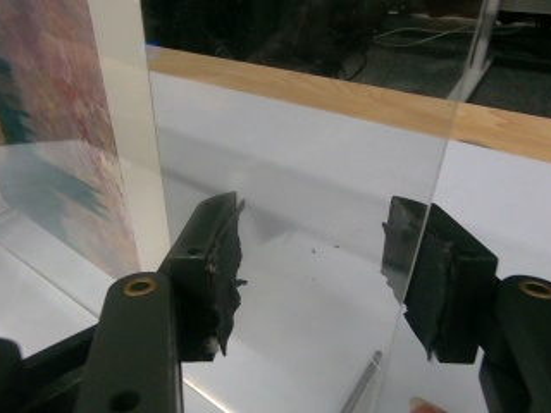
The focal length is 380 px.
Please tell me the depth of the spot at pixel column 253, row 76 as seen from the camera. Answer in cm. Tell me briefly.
The spot at pixel column 253, row 76 sits about 8.0 cm away.
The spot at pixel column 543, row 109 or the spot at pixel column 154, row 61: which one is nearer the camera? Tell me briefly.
The spot at pixel column 154, row 61 is in front.
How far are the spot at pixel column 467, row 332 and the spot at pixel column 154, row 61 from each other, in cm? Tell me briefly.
~9.5 cm
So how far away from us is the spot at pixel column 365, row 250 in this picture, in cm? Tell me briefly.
8.4 cm.
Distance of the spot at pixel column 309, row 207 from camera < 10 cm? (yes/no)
Yes
